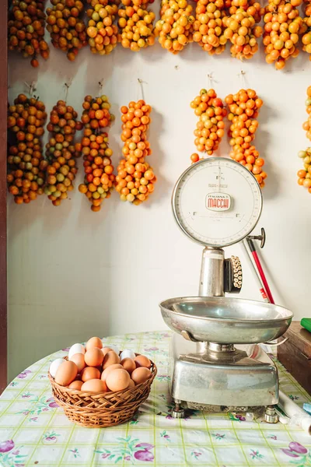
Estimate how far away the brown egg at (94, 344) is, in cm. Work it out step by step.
Edge pixels: (85, 344), (102, 344)
Actual size: about 4.6 cm
Size in pixels = 102 - 85 = 17 px
Focal length: about 420 px
Distance from the camera = focal length * actual size / size in pixels = 420 * 4.6 / 17 = 113.6 cm
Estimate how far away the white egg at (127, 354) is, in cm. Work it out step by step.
Edge pixels: (119, 355), (135, 355)
Actual size: about 4.3 cm
Size in pixels = 135 - 119 = 16 px
Distance from the camera = focal length * actual size / size in pixels = 420 * 4.3 / 16 = 112.9 cm
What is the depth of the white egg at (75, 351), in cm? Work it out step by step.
Edge pixels: (68, 354), (84, 348)
Actual size: about 4.8 cm
Size in pixels = sqrt((84 - 68)^2 + (354 - 348)^2) = 17 px
Distance from the camera = focal length * actual size / size in pixels = 420 * 4.8 / 17 = 118.6 cm
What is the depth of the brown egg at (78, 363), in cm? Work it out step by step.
Edge pixels: (73, 354), (83, 368)
Actual size: about 4.3 cm
Size in pixels = sqrt((83 - 73)^2 + (368 - 354)^2) = 17 px
Distance from the camera = focal length * actual size / size in pixels = 420 * 4.3 / 17 = 106.2 cm
